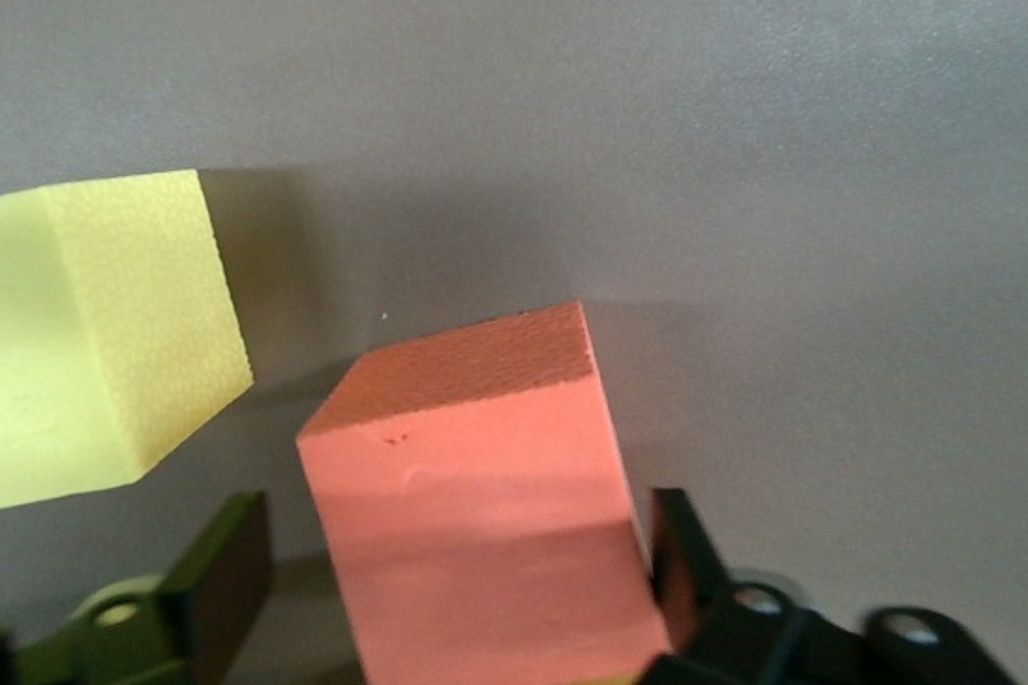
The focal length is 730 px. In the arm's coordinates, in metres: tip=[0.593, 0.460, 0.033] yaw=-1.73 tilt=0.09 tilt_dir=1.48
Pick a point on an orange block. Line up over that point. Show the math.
Orange block: pixel (466, 505)
Spot straight below the gripper: (459, 509)
Gap right in the image ≈ 0.005 m
Gap up in the image ≈ 0.014 m
Image right, in the arm's axes = (cos(yaw), sin(yaw)) = (cos(-1.73), sin(-1.73)) = (-0.159, -0.987)
Image up, in the arm's axes = (-sin(yaw), cos(yaw)) = (0.987, -0.159)
Move = gap right × image right + gap up × image up = 0.005 × (-0.159, -0.987) + 0.014 × (0.987, -0.159) = (0.013, -0.007) m
Goal = tip + move = (0.593, 0.460) + (0.013, -0.007) = (0.606, 0.453) m
Length of the move = √(0.013² + (-0.007)²) = 0.015 m
Lined up already (within 0.02 m)? 0.015 < 0.02, so yes
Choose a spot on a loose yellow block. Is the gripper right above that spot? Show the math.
Loose yellow block: pixel (53, 346)
Spot straight below the gripper: (459, 509)
Gap right in the image ≈ -0.073 m
Gap up in the image ≈ 0.045 m
Image right, in the arm's axes = (cos(yaw), sin(yaw)) = (cos(-1.73), sin(-1.73)) = (-0.159, -0.987)
Image up, in the arm's axes = (-sin(yaw), cos(yaw)) = (0.987, -0.159)
Move = gap right × image right + gap up × image up = -0.073 × (-0.159, -0.987) + 0.045 × (0.987, -0.159) = (0.056, 0.065) m
Goal = tip + move = (0.593, 0.460) + (0.056, 0.065) = (0.649, 0.525) m
Length of the move = √(0.056² + 0.065²) = 0.086 m
Lined up (within 0.02 m)? 0.086 ≥ 0.02, so no
